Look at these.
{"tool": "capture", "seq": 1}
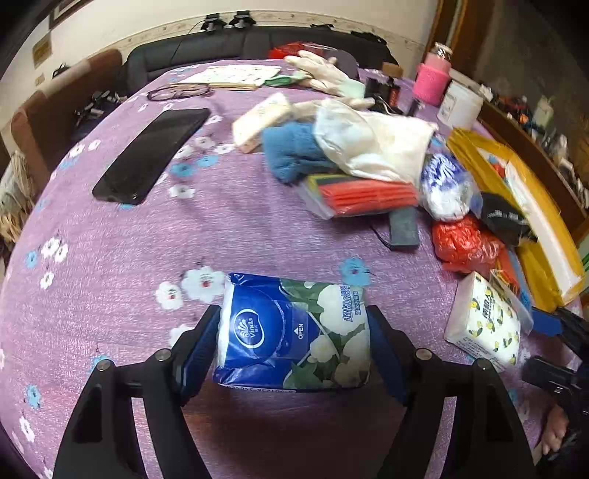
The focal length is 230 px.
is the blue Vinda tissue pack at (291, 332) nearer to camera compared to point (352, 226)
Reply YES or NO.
YES
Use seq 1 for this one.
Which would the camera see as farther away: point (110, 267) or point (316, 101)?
Checking point (110, 267) against point (316, 101), the farther from the camera turns out to be point (316, 101).
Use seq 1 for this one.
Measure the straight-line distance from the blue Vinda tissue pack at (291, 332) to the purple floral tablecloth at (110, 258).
Measured point to point, the blue Vinda tissue pack at (291, 332) and the purple floral tablecloth at (110, 258) are 14.3 cm apart.
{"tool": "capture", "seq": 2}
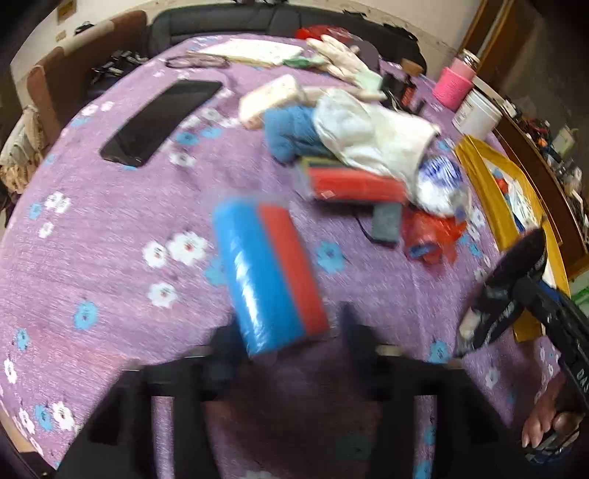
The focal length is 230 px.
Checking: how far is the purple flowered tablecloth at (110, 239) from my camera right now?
Relative to the camera, the purple flowered tablecloth at (110, 239) sits at a depth of 13.2 cm.
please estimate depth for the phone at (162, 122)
From the lens, the phone at (162, 122) is about 18.7 cm away.
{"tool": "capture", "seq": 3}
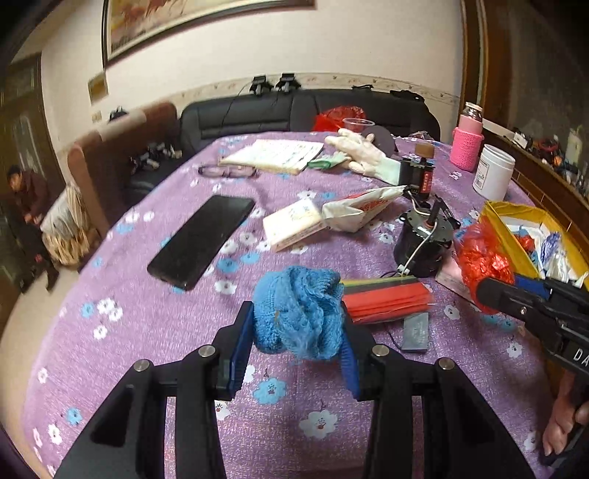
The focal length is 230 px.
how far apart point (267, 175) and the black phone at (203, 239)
The black phone at (203, 239) lies at a distance from point (267, 175) of about 19.9 cm.
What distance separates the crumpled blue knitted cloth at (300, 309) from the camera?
Along the camera's viewing axis, the crumpled blue knitted cloth at (300, 309) is 9.4 cm out.
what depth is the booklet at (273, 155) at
Relative to the camera, the booklet at (273, 155) sits at a depth of 48.6 cm.
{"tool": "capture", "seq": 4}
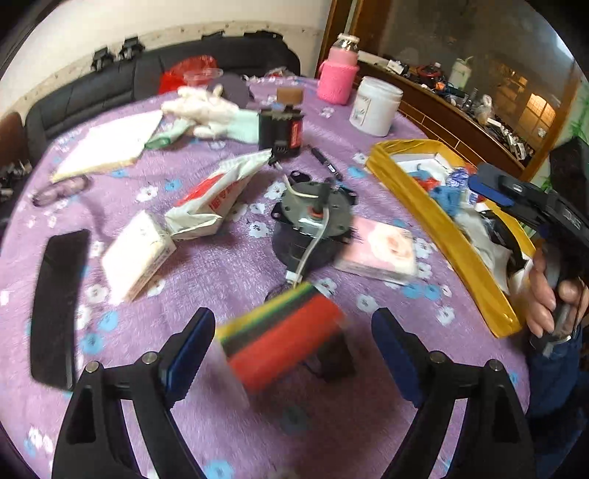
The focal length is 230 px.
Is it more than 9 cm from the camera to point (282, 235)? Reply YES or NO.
YES
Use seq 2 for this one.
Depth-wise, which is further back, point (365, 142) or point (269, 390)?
Of point (365, 142) and point (269, 390), the camera is farther from point (365, 142).
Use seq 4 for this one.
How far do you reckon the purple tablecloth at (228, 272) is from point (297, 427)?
Between the purple tablecloth at (228, 272) and point (297, 427), the distance is 13.4 cm.
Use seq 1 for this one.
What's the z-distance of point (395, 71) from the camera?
From where the picture was taken, point (395, 71) is about 24.4 cm away.
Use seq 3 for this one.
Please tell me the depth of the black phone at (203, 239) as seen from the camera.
The estimated depth of the black phone at (203, 239) from the camera is 26.4 cm.
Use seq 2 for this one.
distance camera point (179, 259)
Point (179, 259) has a depth from the camera of 13.8 cm.
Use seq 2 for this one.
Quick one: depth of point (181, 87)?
The depth at point (181, 87) is 22.0 cm.
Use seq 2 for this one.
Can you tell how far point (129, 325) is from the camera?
Relative to the camera, point (129, 325) sits at a depth of 11.1 cm.
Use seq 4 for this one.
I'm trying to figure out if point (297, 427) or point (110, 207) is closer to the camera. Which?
Checking point (297, 427) against point (110, 207), the one with less depth is point (297, 427).
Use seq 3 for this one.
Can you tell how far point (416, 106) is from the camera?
The distance from the camera to point (416, 106) is 119.1 cm.
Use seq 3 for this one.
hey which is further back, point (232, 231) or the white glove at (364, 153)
Between the white glove at (364, 153) and point (232, 231), the one that lies farther from the camera is the white glove at (364, 153).
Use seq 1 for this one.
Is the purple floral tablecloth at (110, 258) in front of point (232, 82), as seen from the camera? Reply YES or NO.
YES
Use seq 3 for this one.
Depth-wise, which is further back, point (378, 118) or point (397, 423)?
From the camera's viewpoint, the farther of point (378, 118) and point (397, 423) is point (378, 118).
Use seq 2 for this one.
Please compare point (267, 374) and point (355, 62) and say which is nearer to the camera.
Of point (267, 374) and point (355, 62), the one in front from the camera's view is point (267, 374).
